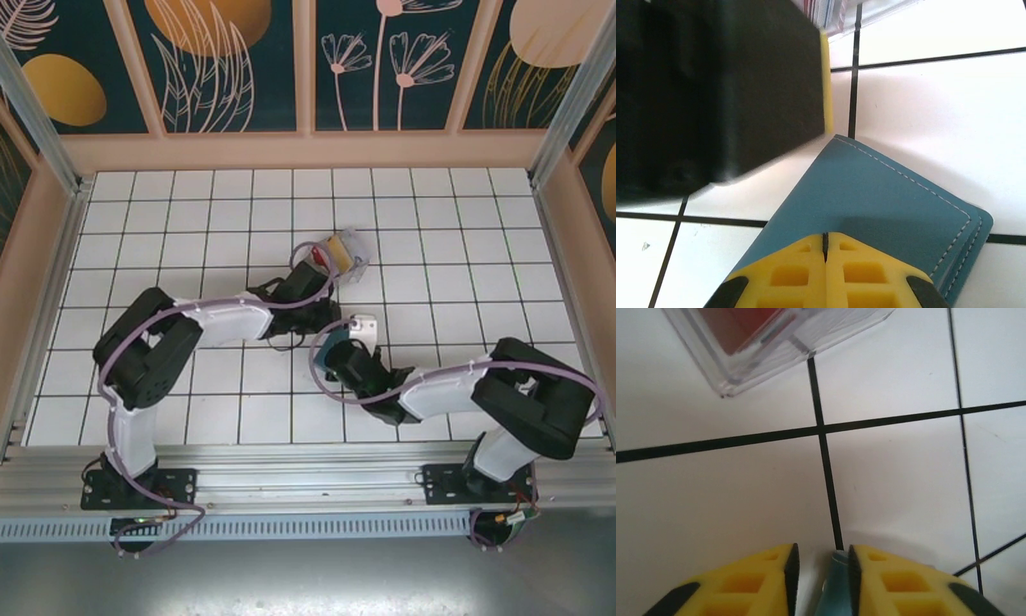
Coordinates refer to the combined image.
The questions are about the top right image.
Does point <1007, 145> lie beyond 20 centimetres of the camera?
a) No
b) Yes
a) No
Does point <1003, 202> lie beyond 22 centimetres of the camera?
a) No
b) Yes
a) No
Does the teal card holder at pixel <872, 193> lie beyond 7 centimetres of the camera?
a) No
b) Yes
b) Yes
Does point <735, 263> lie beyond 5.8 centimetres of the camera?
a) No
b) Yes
b) Yes
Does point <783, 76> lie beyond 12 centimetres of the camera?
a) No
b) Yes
a) No
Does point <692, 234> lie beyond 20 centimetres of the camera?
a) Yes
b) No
b) No
